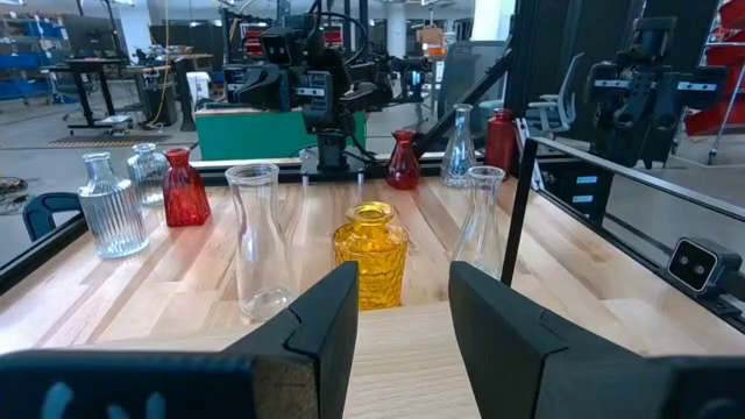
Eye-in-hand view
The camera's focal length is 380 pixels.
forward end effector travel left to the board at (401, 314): 6.2 in
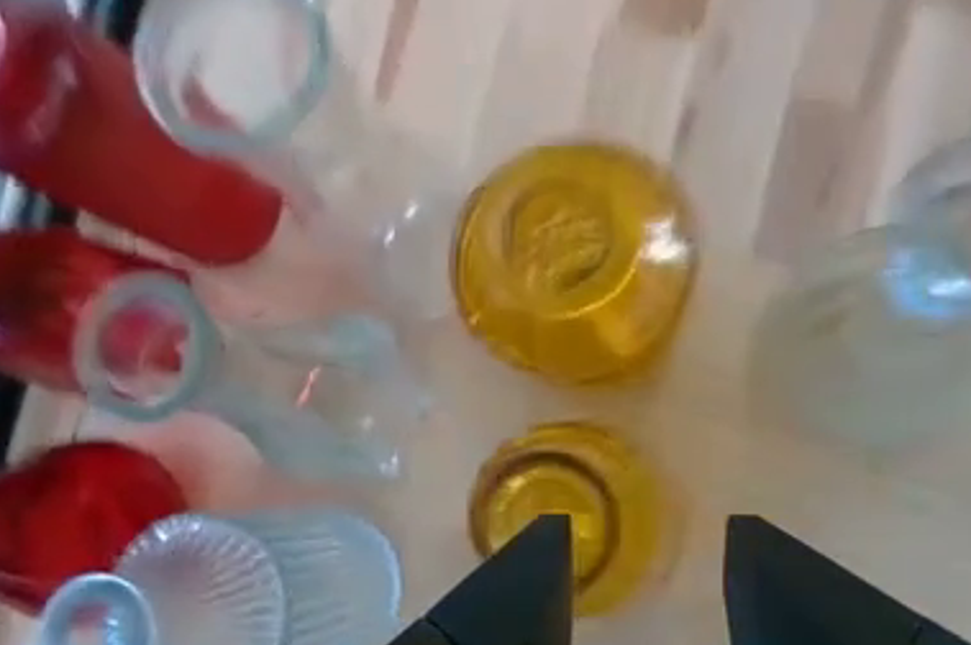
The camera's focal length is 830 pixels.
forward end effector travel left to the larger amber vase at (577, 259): 4.8 in
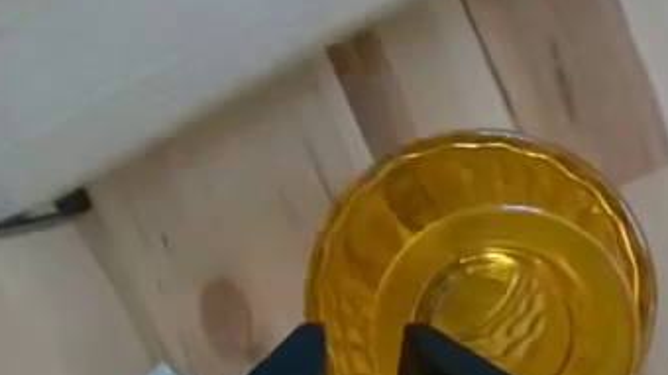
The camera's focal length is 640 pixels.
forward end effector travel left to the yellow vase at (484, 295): 0.4 in
